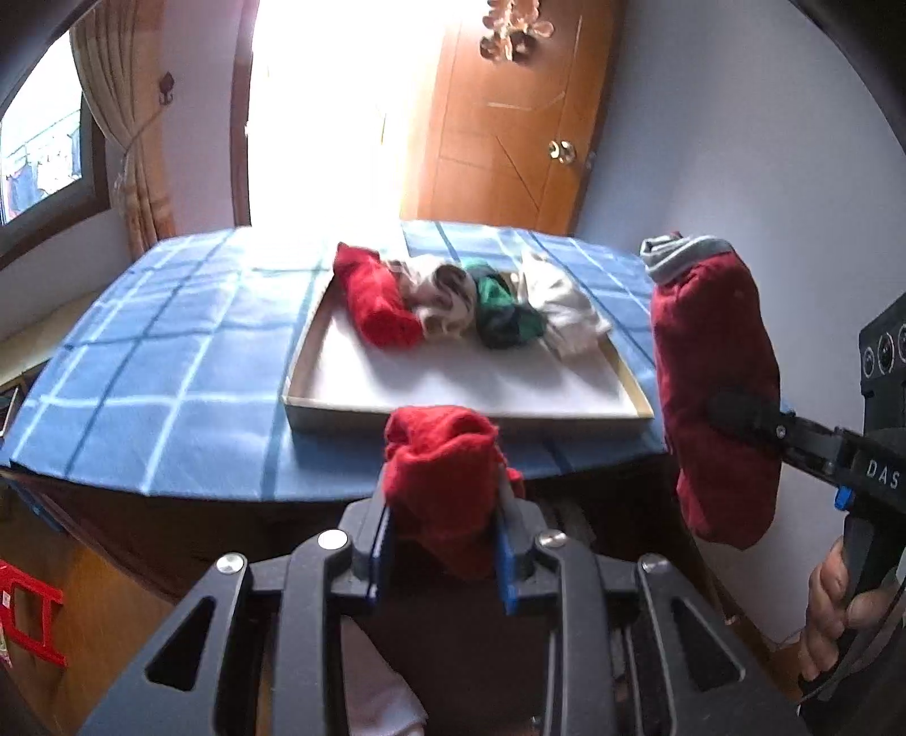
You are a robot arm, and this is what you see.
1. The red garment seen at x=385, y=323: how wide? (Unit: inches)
around 2.1 inches
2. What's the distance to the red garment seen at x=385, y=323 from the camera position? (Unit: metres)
around 0.306 metres
